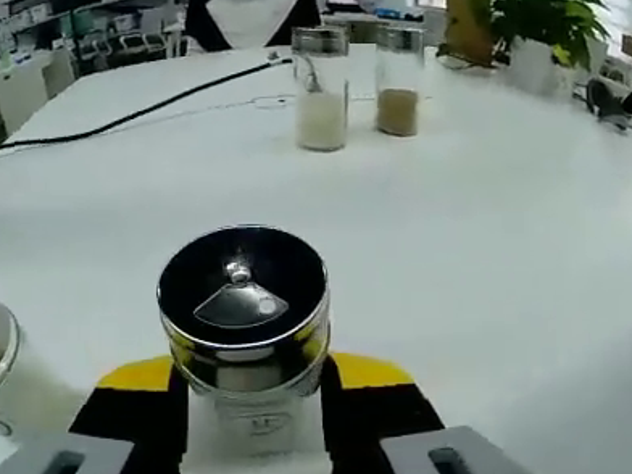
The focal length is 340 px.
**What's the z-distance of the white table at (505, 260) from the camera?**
~21.7cm

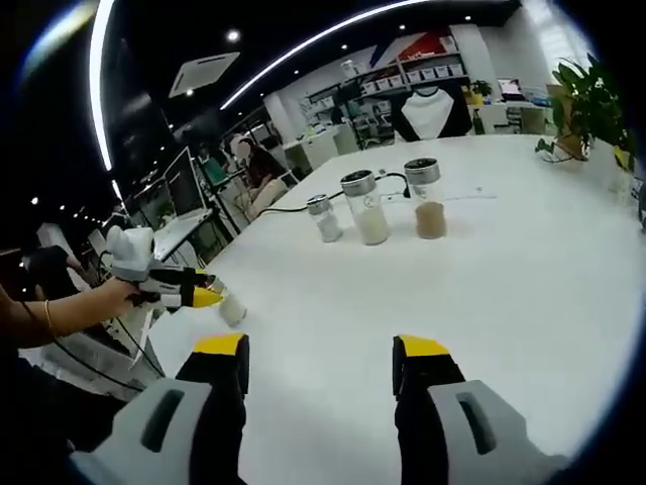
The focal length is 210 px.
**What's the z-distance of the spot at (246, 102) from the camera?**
~480.3cm

